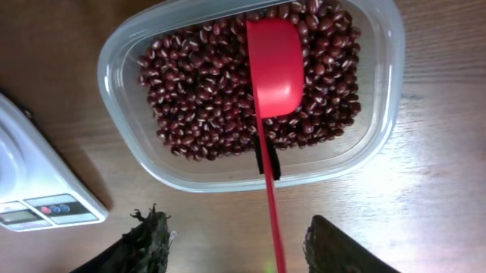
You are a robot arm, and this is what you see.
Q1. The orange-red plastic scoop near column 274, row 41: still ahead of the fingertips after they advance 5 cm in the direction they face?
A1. yes

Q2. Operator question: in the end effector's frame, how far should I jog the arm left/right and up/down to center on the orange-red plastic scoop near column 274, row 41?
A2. right by 1.7 cm and up by 6.3 cm

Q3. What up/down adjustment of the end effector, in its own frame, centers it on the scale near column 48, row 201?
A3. down by 11.6 cm

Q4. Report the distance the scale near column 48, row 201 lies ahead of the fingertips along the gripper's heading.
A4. approx. 15.3 cm

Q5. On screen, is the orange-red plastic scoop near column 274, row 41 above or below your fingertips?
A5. above

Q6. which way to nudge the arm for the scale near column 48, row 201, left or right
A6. left

